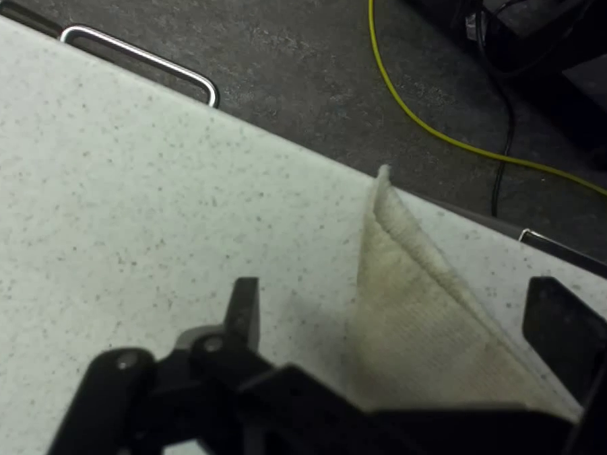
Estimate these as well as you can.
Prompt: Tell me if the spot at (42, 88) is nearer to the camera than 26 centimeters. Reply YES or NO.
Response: YES

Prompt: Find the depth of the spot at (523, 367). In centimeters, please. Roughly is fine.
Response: 19 centimeters

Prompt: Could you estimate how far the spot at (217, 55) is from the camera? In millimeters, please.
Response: 1013 millimeters

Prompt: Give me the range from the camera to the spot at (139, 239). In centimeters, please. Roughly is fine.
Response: 20 centimeters

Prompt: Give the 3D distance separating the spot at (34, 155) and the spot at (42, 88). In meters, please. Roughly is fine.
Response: 0.03 meters

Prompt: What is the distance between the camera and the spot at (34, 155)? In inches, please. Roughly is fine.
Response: 8 inches

